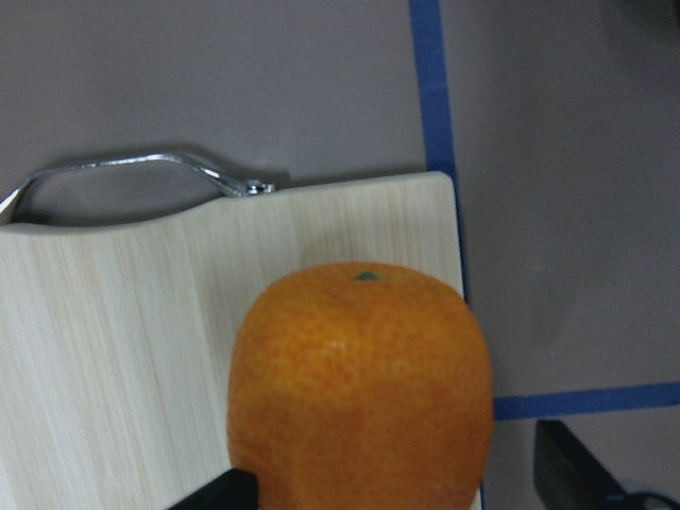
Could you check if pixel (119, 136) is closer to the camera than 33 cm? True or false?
True

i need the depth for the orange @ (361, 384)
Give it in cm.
~12.1 cm

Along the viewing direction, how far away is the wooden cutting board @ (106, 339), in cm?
~18.3 cm

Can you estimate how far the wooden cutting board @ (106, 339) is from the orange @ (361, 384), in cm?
~11.2 cm

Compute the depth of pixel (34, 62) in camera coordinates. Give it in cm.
~17.2 cm

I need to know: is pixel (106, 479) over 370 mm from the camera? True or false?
False

